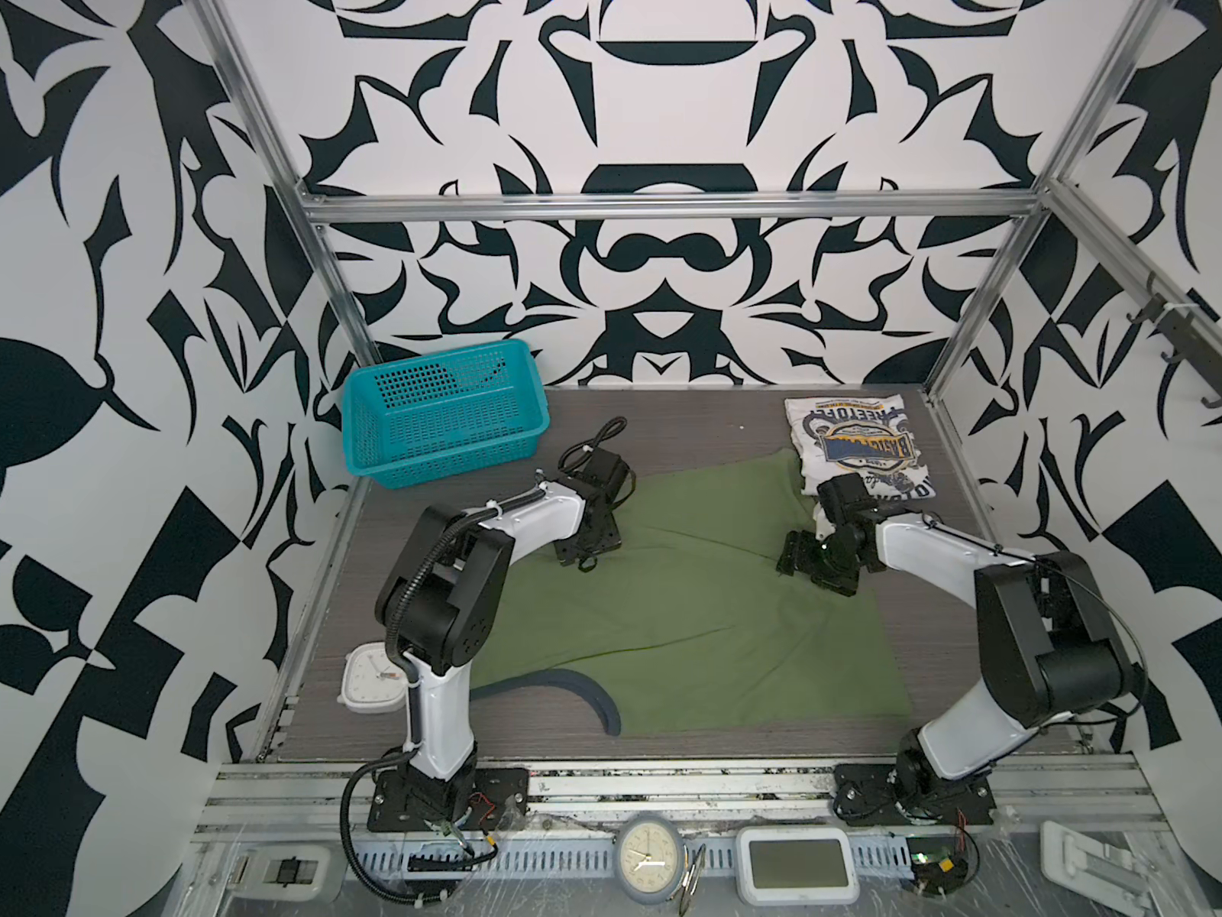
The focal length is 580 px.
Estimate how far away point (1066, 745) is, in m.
0.80
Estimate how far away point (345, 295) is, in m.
1.07
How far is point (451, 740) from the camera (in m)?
0.63
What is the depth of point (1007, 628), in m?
0.47
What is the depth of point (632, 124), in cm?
87.4
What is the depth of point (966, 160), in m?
0.92
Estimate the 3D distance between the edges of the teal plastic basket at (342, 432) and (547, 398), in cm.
36.9
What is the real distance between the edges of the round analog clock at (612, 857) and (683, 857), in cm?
8.4
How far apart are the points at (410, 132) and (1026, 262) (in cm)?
104.2
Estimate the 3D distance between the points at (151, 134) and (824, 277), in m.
1.01
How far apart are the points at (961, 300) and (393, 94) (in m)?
1.04
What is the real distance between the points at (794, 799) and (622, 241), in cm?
90.1
